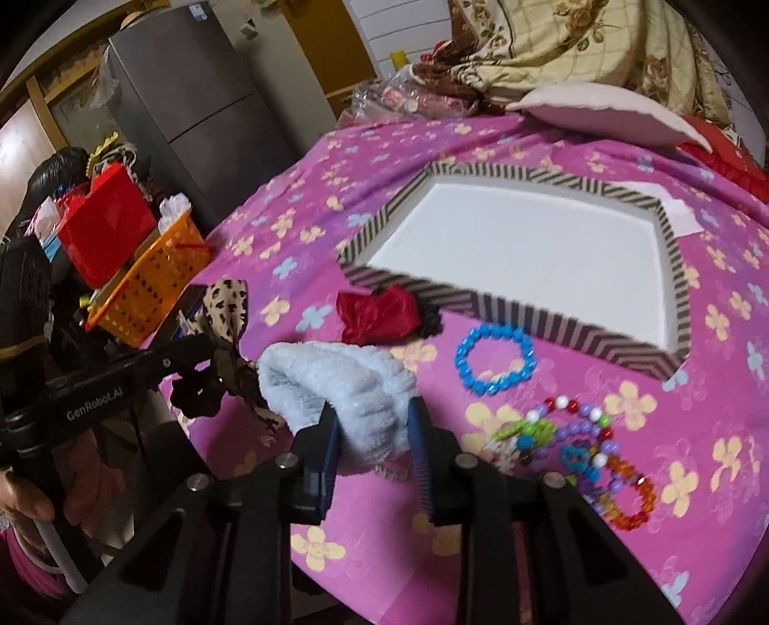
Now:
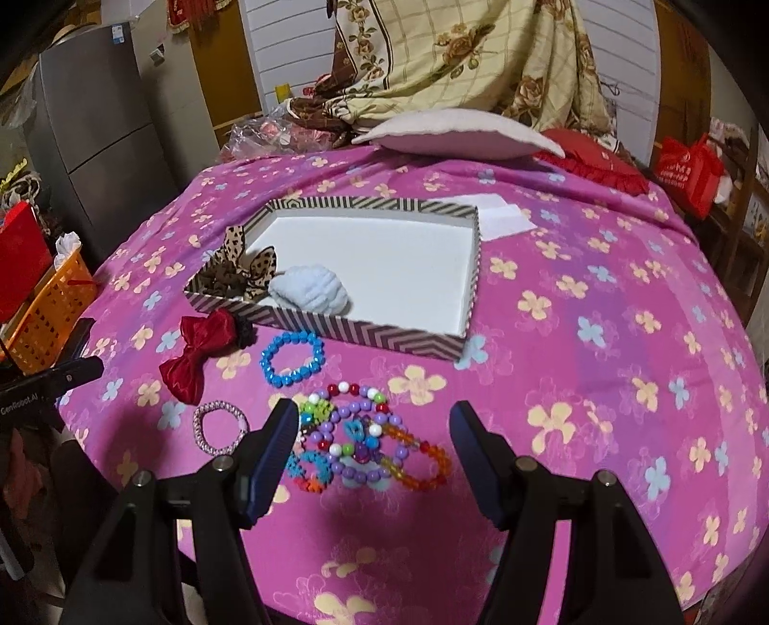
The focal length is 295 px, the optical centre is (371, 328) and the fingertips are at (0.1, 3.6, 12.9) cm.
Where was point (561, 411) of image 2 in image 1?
[734, 447]
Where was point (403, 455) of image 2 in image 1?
[618, 489]
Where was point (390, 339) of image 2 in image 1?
[614, 349]
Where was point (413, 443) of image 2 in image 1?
[631, 477]
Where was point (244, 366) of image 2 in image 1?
[428, 362]
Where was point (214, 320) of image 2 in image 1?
[387, 300]
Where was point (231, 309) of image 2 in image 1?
[410, 288]
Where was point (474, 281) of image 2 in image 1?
[681, 287]
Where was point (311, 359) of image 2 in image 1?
[519, 362]
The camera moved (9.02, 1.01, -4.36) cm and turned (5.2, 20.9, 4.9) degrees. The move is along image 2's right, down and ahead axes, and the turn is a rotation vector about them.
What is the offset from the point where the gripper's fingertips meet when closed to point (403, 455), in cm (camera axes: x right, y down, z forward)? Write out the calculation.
In image 1: (618, 489)
Lens distortion: too large to triangulate
Depth ~ 19.6 cm
Right of the camera ~ 2.3 cm
Down from the camera ~ 9.0 cm
From the fingertips = (right, down, depth) - fingertips = (2.3, 9.0, 19.6) - (0.1, 3.6, 12.9) = (2.2, 5.4, 6.7) cm
If I closed now, would that point be between the fingertips? no
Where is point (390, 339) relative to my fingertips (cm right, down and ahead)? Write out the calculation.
In image 1: (614, 349)
Lens distortion: too large to triangulate
Depth ~ 24.8 cm
Right of the camera = (x - centre x) * depth / focal length = (390 - 371) * 24.8 / 295 = 1.6 cm
Down from the camera = (y - centre y) * depth / focal length = (339 - 328) * 24.8 / 295 = 0.9 cm
From the fingertips = (right, down, depth) - fingertips = (1.6, 0.9, 24.8) - (0.1, 3.6, 12.9) = (1.5, -2.7, 11.9) cm
If I closed now, would that point be between the fingertips? no
